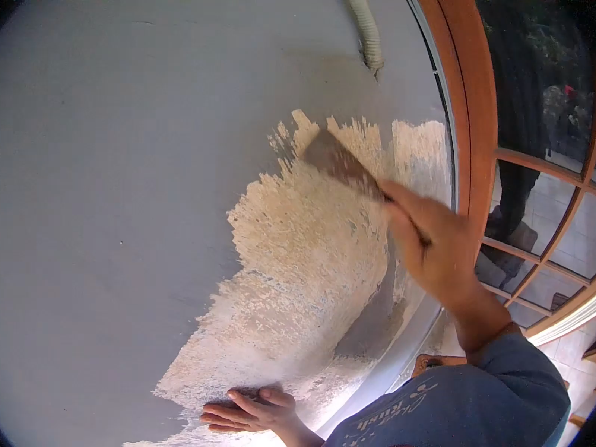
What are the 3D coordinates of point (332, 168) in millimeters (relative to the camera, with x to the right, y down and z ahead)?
(27, -43, 173)

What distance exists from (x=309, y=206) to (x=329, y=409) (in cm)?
61.3

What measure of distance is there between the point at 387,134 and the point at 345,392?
2.098 feet

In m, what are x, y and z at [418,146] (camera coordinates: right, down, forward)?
(0.207, -0.134, 0.338)

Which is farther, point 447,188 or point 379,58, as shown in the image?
point 447,188

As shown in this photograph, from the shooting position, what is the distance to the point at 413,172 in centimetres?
34.5

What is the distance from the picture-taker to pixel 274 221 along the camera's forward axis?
0.631 ft

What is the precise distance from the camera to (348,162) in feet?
0.616

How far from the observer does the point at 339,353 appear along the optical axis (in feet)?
1.209

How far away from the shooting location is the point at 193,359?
0.170 metres

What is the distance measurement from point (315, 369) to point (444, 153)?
1.744 feet

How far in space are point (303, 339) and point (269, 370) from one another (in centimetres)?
6.3

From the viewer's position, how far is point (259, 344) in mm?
223

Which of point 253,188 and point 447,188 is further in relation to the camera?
point 447,188

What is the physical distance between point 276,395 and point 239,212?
26.9 cm

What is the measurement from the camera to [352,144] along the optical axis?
0.229m

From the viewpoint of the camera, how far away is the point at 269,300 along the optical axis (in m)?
0.215

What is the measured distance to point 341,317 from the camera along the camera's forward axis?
0.321 metres

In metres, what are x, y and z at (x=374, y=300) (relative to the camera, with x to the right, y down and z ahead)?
(0.140, 0.139, 0.382)

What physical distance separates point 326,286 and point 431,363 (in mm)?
1214
